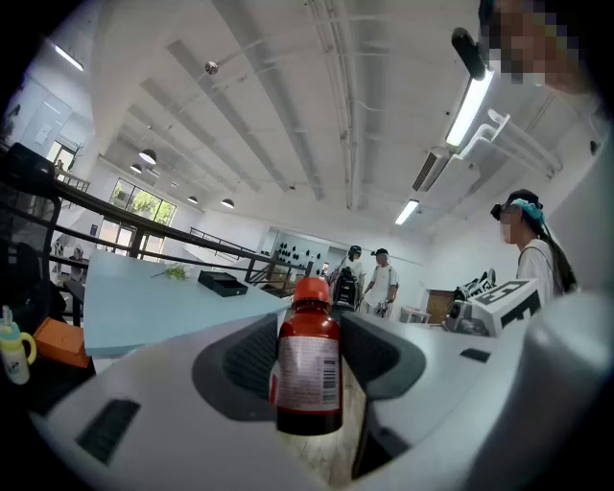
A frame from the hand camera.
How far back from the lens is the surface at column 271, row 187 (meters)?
5.44 metres.
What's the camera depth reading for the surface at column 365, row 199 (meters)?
4.24 metres.
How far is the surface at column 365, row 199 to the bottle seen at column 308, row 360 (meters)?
4.78 metres.
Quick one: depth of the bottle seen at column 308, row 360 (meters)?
0.07 metres.
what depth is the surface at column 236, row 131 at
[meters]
2.79 metres.
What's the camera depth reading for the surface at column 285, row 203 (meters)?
5.63 metres.
